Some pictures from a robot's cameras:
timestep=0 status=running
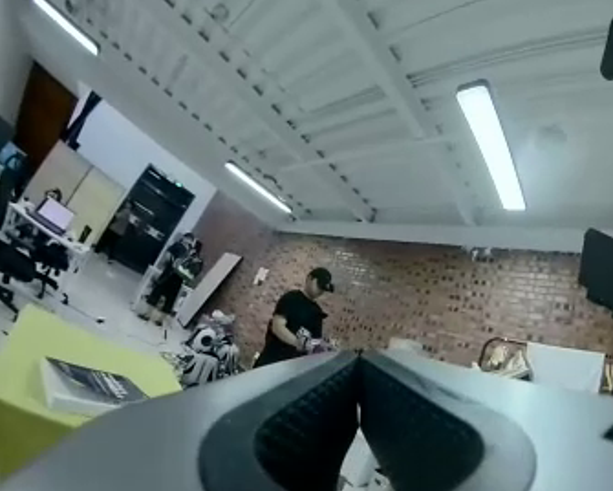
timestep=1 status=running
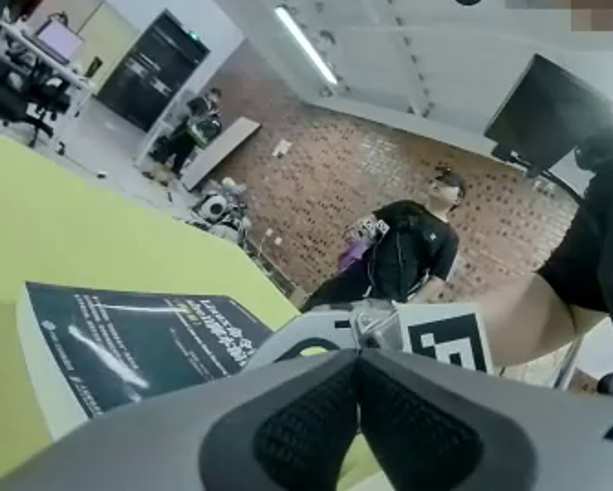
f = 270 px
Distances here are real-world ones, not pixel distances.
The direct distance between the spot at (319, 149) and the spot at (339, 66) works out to 4.2 ft.
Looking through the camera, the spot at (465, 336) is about 0.5 ft away.
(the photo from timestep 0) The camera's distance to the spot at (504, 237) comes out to 7.7 ft.
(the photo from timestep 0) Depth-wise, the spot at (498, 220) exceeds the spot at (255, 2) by 2.8 ft.
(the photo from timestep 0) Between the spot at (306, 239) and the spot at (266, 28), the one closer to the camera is the spot at (266, 28).
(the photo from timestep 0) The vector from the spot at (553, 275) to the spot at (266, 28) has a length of 10.5 ft.
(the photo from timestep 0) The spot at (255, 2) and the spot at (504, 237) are 10.0 ft apart.
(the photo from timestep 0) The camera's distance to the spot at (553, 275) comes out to 6.1 ft.
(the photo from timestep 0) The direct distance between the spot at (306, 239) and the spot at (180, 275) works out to 6.9 ft.
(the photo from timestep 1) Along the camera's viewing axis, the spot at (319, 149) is 12.7 ft out.
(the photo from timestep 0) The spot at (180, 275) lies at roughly 14.0 ft from the camera.
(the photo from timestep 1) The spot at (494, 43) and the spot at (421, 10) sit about 2.3 ft from each other.
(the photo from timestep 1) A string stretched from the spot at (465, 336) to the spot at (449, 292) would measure 8.1 ft.
